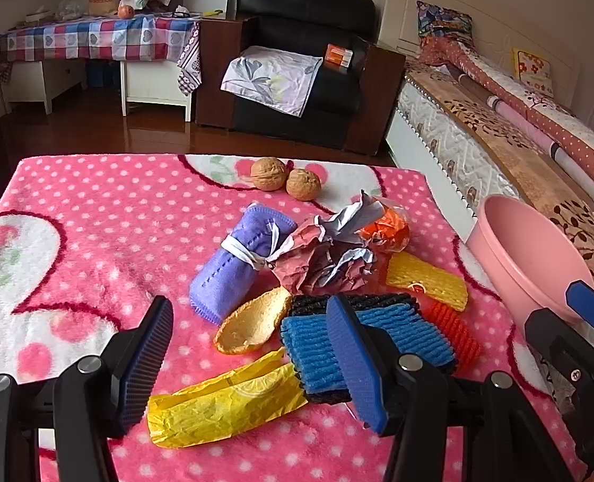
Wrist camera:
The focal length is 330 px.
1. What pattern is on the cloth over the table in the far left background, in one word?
Checked
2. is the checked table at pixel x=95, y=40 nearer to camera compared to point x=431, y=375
Nope.
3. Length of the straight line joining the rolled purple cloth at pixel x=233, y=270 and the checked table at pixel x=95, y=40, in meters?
1.572
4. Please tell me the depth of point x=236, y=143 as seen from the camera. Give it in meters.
1.435
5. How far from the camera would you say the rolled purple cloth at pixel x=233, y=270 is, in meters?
0.226
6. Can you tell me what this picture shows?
A gripper's two jaws reach over a pink cloth-covered surface holding walnuts, crumpled wrappers, foam netting and a rolled purple cloth, with furniture in the background.
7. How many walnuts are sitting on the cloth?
There are two walnuts.
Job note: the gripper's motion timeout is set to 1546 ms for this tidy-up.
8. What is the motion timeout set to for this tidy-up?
1546 ms
